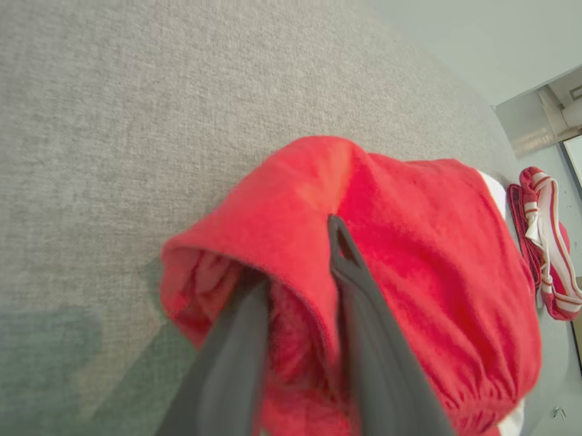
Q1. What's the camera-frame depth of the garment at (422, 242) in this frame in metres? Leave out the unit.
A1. 0.110

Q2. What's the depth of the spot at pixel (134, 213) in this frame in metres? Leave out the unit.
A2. 0.100

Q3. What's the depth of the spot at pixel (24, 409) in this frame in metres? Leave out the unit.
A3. 0.074

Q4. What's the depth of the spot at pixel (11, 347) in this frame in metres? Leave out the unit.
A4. 0.075

